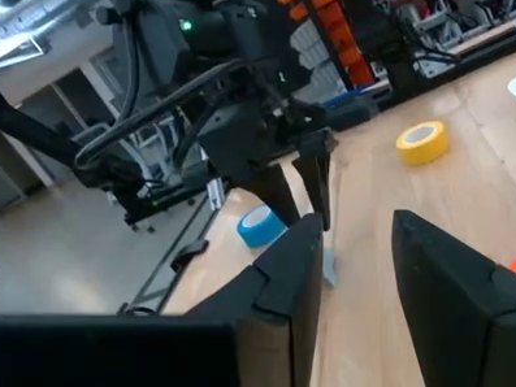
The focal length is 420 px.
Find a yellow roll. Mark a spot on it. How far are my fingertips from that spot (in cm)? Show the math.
Where the fingertips would meet: pixel (355, 226), depth: about 10.9 cm
Yellow roll: pixel (424, 139), depth: about 49.5 cm
Forward = object depth - fingertip depth = 49.5 - 10.9 = 38.6 cm
Right of the fingertips: about 11.9 cm
Down from the fingertips: about -3.7 cm
Total distance = sqrt(forward^2 + right^2 + down^2) = sqrt(38.6^2 + 11.9^2 + (-3.7)^2) = 40.6 cm
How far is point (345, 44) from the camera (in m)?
2.693
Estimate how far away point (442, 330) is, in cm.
7.3
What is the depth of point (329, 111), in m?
0.329
